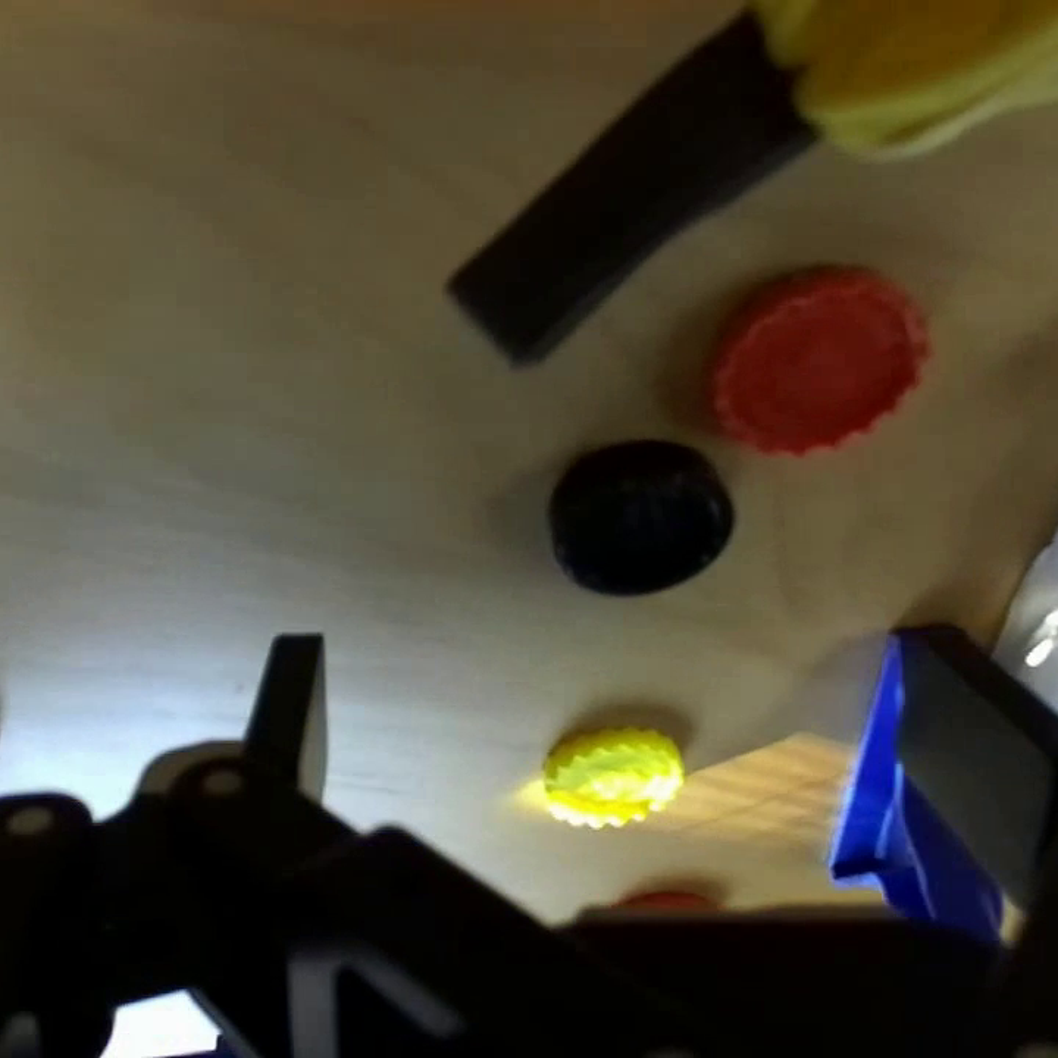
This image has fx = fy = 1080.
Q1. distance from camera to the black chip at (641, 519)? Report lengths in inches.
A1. 7.1in

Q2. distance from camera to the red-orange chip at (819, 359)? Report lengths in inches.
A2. 6.4in

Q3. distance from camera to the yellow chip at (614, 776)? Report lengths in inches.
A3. 9.5in

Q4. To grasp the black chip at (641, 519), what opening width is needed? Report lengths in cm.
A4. 3.0cm

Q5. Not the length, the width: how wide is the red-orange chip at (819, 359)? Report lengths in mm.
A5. 33mm

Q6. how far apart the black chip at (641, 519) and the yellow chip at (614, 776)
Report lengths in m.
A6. 0.083m

